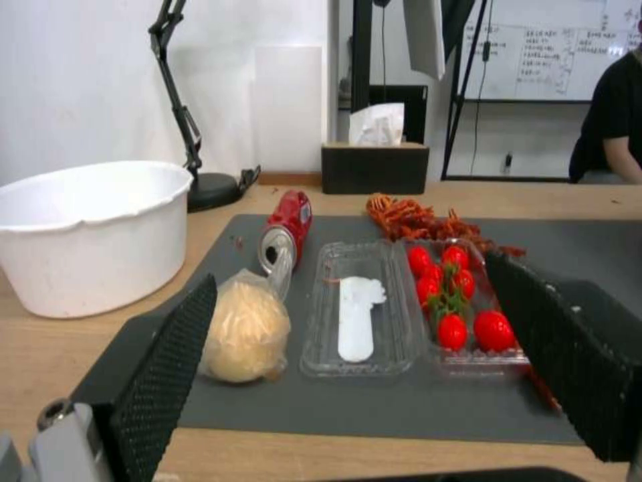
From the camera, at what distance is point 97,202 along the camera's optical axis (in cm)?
49.5

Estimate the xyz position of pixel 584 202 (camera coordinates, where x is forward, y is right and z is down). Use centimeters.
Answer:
(68.3, 54.7, -7.2)

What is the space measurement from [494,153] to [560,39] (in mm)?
757

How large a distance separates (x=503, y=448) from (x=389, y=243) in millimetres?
256

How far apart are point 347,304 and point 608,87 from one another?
1822mm

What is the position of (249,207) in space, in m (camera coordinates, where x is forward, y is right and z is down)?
(0.665, -0.142, -0.061)

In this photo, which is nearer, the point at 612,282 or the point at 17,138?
the point at 612,282

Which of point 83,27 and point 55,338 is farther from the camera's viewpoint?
point 83,27

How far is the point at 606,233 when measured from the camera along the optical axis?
1.800 ft

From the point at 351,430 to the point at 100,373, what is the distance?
0.207 m

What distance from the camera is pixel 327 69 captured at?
0.748 metres

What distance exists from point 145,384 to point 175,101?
28.00 inches

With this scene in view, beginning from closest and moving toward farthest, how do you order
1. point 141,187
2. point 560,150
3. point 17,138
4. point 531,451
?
point 531,451
point 141,187
point 17,138
point 560,150

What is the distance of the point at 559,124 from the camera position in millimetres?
2800

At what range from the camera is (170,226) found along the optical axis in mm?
403

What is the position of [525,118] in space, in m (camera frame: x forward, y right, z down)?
(2.806, 1.747, -0.828)

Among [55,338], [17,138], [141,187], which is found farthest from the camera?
[17,138]

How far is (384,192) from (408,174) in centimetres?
5.9

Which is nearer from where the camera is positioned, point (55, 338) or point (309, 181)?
point (55, 338)

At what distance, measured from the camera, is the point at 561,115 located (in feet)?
9.097

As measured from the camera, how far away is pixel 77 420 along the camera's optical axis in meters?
0.064

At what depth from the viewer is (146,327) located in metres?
0.090

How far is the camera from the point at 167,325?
3.60 inches
